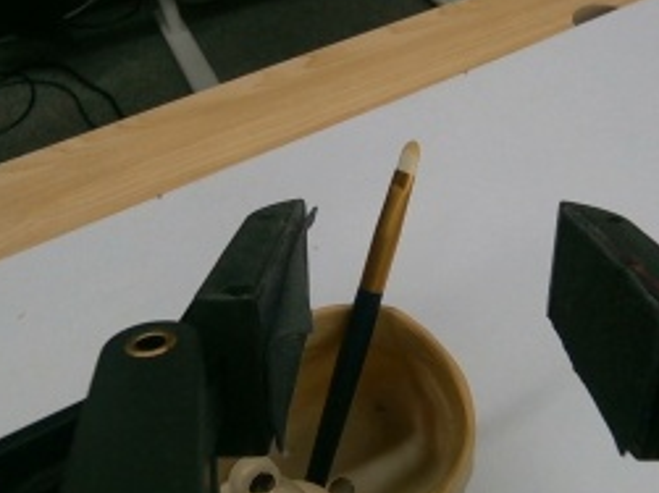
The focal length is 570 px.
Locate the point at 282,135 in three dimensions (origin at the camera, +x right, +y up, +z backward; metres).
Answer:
(-0.029, 0.071, -0.364)

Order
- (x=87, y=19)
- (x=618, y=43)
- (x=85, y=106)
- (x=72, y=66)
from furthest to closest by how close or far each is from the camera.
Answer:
(x=87, y=19), (x=72, y=66), (x=85, y=106), (x=618, y=43)

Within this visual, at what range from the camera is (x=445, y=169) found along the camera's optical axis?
12.07 inches

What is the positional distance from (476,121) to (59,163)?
257 mm

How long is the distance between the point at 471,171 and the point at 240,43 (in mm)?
1442

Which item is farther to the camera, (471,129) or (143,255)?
(471,129)

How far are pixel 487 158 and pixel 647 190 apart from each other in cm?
8.5

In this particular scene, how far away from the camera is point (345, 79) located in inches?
15.39

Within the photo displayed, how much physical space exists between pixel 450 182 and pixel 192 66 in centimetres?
135.4

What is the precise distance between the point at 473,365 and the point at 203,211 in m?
0.16

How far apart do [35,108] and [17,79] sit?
158mm

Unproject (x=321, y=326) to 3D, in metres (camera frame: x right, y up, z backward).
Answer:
(-0.002, -0.024, -0.176)

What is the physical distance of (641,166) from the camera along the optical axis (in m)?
0.29

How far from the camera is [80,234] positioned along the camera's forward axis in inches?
11.86

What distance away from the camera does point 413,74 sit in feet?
1.28

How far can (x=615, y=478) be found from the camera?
0.678ft

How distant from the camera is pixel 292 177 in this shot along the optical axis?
31.2 centimetres

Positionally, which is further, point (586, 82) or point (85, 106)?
point (85, 106)

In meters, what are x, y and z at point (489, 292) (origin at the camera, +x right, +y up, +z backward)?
(0.074, -0.021, -0.259)

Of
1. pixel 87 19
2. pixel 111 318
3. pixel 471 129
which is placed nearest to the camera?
pixel 111 318

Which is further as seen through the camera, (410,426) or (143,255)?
(143,255)

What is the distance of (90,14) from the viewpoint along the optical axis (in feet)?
5.85

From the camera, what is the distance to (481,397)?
23.0cm
